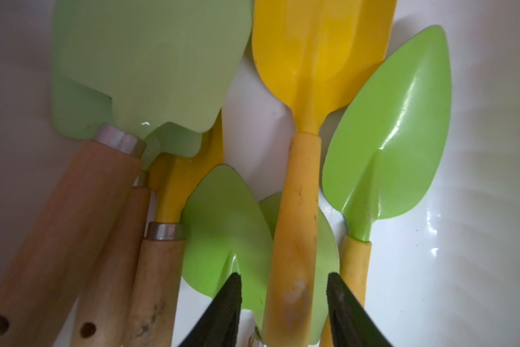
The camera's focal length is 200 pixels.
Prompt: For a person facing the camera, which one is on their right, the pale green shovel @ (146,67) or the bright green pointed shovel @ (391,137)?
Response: the pale green shovel

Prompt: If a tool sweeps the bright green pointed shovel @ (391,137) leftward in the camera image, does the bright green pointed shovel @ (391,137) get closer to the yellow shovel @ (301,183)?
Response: yes

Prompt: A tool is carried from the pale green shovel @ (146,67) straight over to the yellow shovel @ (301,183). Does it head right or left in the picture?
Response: right

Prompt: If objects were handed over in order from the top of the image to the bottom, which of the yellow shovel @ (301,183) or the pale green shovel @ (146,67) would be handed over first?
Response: the pale green shovel

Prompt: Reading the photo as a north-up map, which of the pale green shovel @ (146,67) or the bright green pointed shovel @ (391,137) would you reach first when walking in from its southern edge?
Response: the bright green pointed shovel

